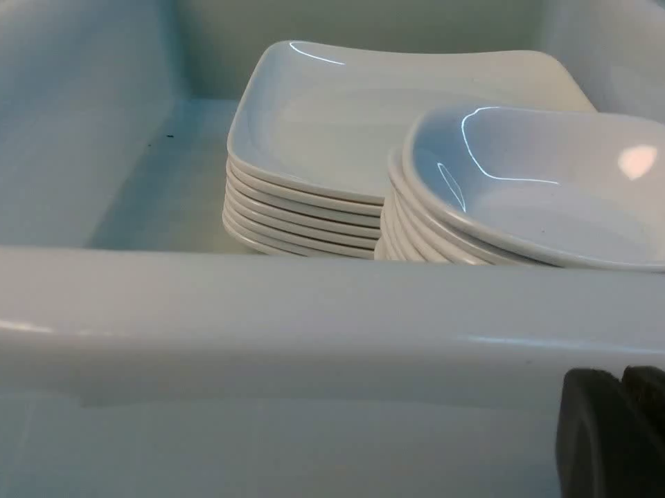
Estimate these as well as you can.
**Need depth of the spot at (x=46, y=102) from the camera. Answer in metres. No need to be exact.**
0.34m

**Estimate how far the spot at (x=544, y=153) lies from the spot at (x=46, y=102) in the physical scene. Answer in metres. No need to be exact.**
0.26m

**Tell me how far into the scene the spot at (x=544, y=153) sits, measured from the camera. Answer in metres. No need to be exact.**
0.26m

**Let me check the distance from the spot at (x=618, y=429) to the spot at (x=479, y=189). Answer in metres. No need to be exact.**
0.16m

